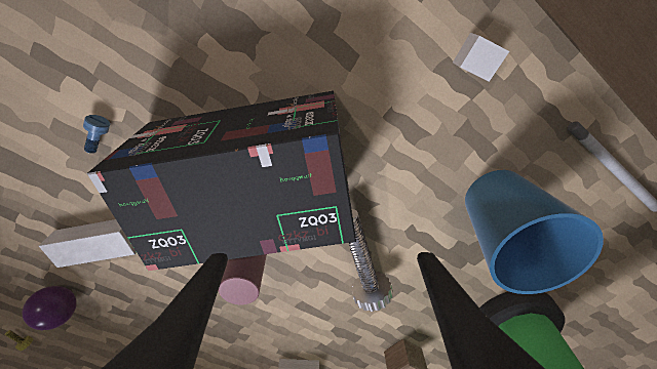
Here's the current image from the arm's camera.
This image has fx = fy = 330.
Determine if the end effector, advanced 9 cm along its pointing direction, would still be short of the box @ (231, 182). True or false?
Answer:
False
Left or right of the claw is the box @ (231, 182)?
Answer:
left
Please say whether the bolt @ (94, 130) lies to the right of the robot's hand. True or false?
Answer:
False
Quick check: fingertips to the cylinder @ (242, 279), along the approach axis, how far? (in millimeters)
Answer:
74
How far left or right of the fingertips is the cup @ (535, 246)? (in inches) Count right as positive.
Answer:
+6.6
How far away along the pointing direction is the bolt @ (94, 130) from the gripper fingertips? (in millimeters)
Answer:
114
